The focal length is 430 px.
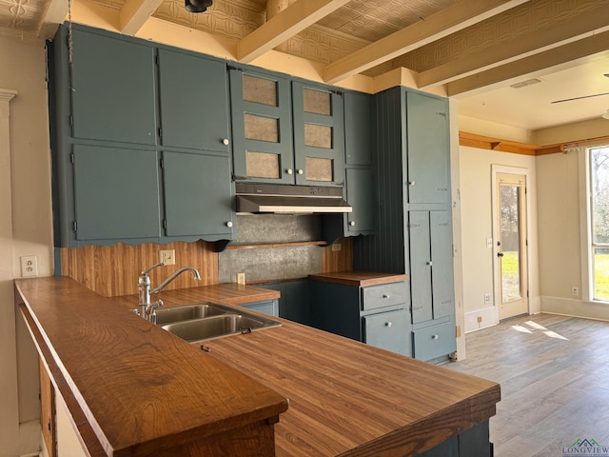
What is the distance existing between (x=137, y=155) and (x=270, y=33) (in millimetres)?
1152

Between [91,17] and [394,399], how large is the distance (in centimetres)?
259

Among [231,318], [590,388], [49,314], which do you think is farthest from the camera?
[590,388]

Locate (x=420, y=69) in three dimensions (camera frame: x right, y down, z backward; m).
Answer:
(1.10, -1.51, -4.12)

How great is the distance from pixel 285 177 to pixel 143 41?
132 cm

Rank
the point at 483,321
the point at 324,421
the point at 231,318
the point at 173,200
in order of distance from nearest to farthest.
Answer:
the point at 324,421
the point at 231,318
the point at 173,200
the point at 483,321

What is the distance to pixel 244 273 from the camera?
11.3ft

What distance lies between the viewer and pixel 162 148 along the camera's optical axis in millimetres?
2725

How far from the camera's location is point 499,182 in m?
6.09

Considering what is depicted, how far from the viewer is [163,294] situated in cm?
286

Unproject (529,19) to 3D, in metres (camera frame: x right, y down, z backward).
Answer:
(1.67, -1.55, -3.20)

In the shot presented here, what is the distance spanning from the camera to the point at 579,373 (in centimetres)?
390

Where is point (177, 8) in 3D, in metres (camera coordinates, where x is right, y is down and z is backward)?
(-0.93, -1.61, -3.15)

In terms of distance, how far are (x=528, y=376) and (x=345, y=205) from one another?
227cm

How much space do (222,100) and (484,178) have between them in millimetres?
4155

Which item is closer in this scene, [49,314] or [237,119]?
[49,314]

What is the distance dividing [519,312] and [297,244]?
14.2ft

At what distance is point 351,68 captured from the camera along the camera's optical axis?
3.40 meters

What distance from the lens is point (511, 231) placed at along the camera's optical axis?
6355 millimetres

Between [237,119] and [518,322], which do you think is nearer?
[237,119]

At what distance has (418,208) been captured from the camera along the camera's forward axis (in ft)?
12.6

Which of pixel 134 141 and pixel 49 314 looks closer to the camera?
pixel 49 314

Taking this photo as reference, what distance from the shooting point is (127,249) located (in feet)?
9.45
